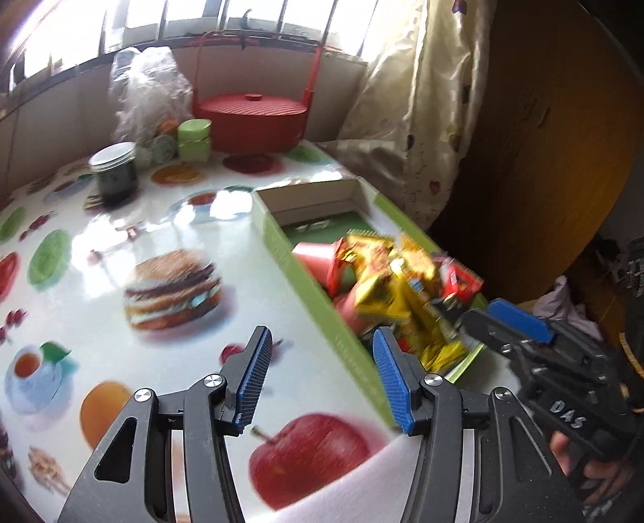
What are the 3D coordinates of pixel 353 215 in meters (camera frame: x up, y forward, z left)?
(0.068, 0.302, -0.042)

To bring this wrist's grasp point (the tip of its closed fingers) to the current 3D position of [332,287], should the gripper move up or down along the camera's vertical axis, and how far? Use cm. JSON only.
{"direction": "up", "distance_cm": 2.1}

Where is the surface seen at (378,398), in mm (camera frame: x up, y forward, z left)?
(-88, 149, -40)

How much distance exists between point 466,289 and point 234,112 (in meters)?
0.401

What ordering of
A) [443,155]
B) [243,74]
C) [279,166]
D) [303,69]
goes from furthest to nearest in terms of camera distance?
1. [443,155]
2. [303,69]
3. [243,74]
4. [279,166]

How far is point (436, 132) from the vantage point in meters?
0.535

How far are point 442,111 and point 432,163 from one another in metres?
0.155

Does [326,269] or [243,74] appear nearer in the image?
[326,269]

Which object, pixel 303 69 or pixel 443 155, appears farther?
pixel 443 155

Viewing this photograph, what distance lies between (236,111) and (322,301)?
34.5 centimetres

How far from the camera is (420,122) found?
1.716 feet

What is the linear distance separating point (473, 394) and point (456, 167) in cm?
68.6

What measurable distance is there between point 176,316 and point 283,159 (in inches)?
12.24

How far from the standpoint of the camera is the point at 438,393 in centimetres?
6.5

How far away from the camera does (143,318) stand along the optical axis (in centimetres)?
16.0

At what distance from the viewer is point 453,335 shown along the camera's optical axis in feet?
0.597

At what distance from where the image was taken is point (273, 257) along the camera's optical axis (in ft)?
0.753

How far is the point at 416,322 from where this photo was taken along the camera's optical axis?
0.192m

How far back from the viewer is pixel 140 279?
0.181m

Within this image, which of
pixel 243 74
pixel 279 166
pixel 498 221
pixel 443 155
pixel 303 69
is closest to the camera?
pixel 279 166

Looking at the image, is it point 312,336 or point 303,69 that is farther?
point 303,69

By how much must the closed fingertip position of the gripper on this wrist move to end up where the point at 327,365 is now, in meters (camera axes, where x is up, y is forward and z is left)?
(-0.037, 0.046, -0.006)

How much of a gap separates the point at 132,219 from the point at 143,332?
15.2cm

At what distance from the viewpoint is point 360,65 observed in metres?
0.552

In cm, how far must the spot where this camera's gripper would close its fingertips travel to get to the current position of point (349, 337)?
3.5

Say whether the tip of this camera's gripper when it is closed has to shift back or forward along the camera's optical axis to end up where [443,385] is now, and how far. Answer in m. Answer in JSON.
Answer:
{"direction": "back", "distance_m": 0.062}

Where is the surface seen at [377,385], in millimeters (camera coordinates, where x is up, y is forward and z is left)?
(-75, 146, -38)
